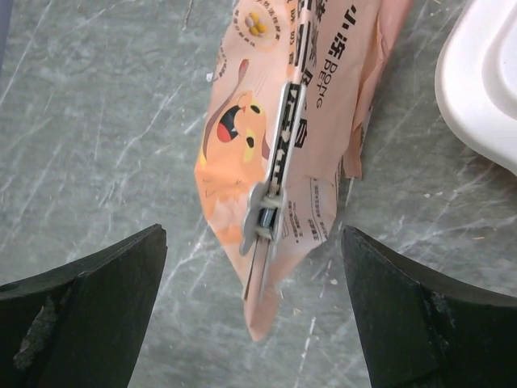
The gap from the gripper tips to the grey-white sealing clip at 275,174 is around 0.047 m.
